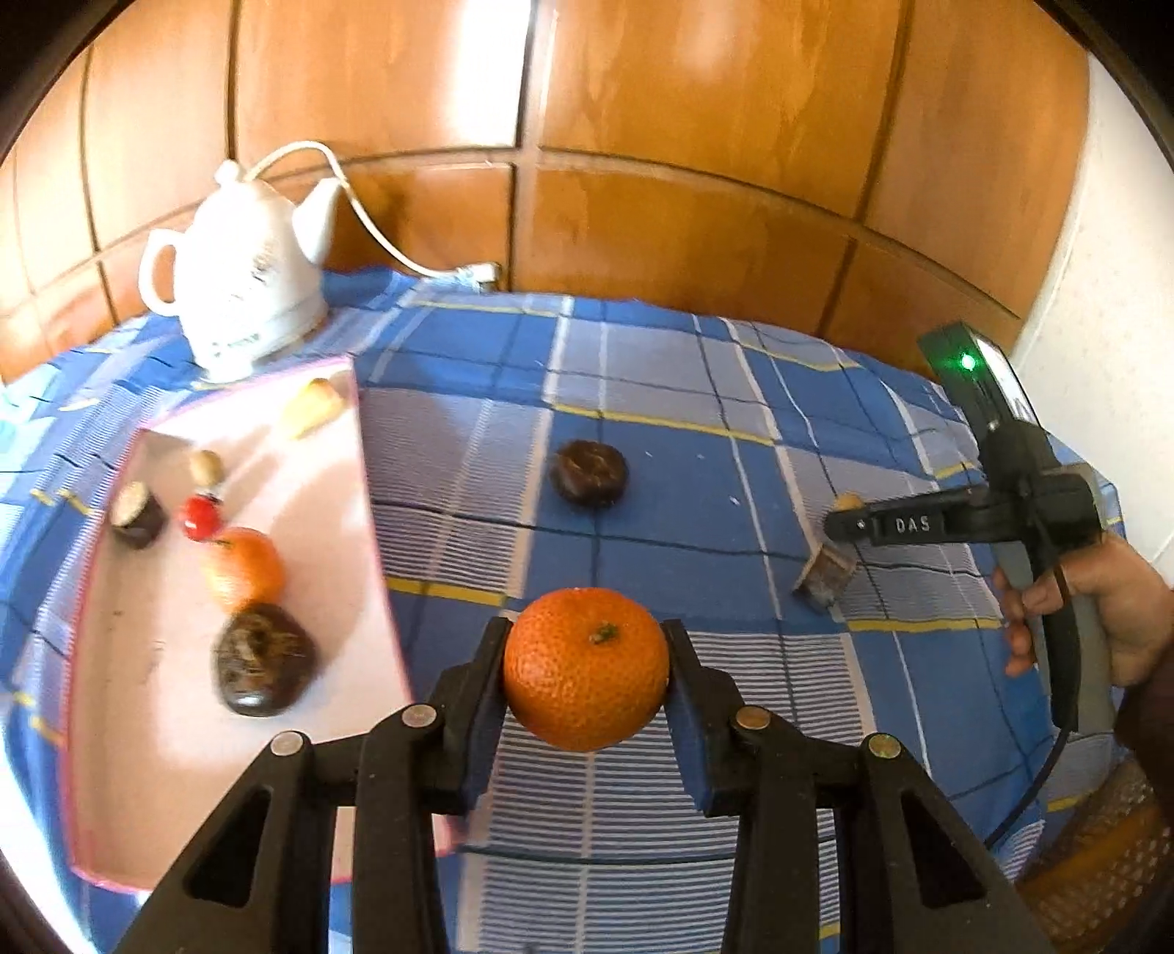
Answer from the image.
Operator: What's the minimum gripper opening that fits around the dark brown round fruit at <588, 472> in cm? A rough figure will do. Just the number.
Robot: 4
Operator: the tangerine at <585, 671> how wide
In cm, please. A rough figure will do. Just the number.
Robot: 4
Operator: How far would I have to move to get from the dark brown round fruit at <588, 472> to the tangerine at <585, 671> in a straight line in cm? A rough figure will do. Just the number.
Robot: 16
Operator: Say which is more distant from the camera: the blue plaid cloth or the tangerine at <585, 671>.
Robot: blue plaid cloth
